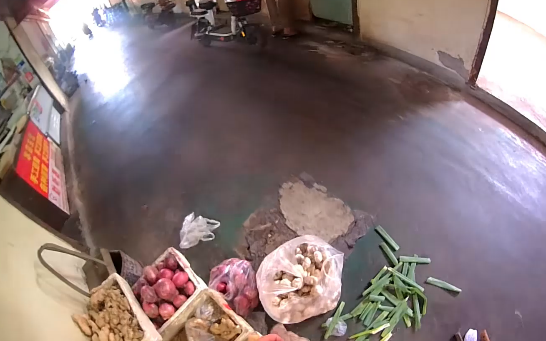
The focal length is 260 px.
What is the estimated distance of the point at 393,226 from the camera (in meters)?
1.270

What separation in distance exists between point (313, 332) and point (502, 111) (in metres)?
2.160

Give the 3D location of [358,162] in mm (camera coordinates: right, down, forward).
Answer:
(540, -58, 1576)

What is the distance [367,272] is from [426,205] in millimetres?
544

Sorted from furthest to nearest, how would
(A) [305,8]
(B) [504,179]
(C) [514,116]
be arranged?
(A) [305,8] → (C) [514,116] → (B) [504,179]

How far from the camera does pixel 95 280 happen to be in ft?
3.764

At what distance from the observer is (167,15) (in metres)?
4.285

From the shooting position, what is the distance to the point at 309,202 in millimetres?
1494

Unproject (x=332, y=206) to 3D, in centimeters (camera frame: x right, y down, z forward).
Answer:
(33.8, 20.3, 142.7)

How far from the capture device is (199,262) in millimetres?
1381

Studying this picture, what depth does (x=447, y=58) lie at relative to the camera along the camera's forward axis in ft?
5.269

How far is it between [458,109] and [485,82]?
0.403 meters

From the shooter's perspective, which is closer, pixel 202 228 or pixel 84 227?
pixel 202 228

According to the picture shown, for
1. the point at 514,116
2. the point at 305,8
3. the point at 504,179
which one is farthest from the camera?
the point at 305,8

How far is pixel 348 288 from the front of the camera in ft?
3.714

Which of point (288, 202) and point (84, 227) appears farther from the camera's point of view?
point (84, 227)

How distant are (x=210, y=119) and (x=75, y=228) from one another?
1489 millimetres

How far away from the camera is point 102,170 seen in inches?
78.49

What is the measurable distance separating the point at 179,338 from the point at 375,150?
63.16 inches

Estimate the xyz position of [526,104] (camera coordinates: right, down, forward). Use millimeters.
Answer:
(2137, -650, 1319)

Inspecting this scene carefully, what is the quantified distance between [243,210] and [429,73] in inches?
72.45

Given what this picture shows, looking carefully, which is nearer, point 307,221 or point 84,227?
point 307,221

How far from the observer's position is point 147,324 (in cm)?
87.6
